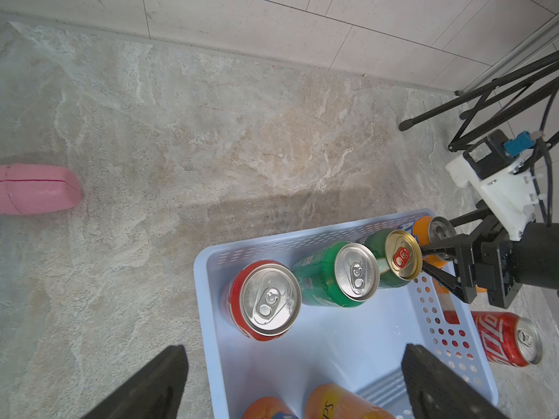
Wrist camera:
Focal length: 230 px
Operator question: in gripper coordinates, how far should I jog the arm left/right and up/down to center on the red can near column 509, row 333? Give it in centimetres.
It's 27.1 cm to the right and 16.6 cm down in the gripper's frame.
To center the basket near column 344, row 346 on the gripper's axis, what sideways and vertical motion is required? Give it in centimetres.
In the gripper's frame, pointing the fingers straight at the basket near column 344, row 346 calls for a shift of 6.6 cm to the right and 20.2 cm down.
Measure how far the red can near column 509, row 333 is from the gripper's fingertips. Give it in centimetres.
34.8 cm from the fingertips.
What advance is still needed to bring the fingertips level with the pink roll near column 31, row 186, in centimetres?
Approx. 13.6 cm.
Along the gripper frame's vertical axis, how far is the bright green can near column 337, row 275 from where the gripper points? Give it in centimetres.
You'd move 5.6 cm down.
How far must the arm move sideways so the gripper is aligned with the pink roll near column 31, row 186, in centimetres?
It's 23.5 cm to the left.
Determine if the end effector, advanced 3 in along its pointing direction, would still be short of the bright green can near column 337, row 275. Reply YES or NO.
YES
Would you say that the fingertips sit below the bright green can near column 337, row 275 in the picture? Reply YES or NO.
YES.
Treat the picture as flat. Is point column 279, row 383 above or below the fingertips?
Point column 279, row 383 appears below the fingertips in the picture.
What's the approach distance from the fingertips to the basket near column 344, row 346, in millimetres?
Something like 150 mm.
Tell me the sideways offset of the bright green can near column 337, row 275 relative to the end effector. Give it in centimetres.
Looks like 3.9 cm to the right.
